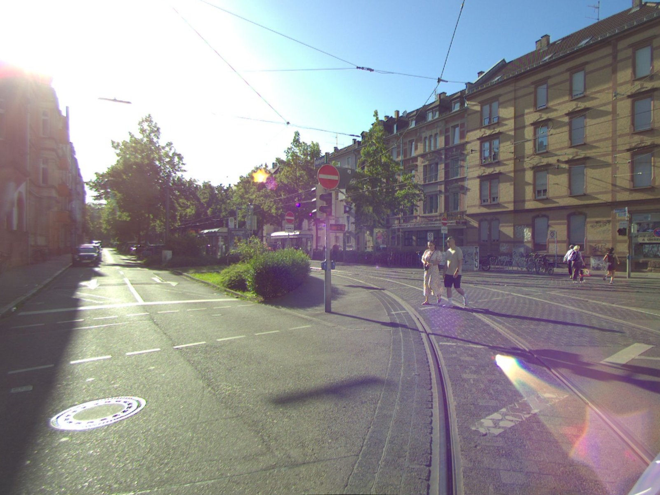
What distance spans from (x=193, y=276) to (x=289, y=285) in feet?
25.3

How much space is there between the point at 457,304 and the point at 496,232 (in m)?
31.3

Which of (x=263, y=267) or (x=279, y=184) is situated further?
(x=279, y=184)

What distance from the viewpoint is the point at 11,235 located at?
78.6 ft

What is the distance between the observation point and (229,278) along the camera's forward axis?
16240mm

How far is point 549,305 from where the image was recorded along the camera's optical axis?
967 cm

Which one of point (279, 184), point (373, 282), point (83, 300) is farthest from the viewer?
point (279, 184)

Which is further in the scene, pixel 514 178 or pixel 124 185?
pixel 124 185

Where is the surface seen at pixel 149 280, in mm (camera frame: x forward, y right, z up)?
(17363, -7456, -1297)

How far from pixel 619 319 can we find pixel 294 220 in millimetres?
15033

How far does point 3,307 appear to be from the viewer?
9943mm

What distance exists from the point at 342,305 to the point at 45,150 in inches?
1360

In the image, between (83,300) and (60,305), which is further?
(83,300)

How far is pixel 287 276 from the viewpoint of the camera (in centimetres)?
1348

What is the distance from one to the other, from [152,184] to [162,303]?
156 feet

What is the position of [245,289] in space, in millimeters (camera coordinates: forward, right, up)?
(13858, -2815, -1347)

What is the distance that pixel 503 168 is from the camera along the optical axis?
1472 inches

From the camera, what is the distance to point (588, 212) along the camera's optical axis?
1210 inches

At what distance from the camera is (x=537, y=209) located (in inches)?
1354

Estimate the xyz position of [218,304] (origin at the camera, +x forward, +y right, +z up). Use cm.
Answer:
(1025, -272, -134)

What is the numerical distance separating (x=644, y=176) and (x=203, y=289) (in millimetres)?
29951

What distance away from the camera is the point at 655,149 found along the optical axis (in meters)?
26.7

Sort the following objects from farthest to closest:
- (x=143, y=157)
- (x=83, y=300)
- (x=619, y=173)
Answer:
(x=143, y=157)
(x=619, y=173)
(x=83, y=300)
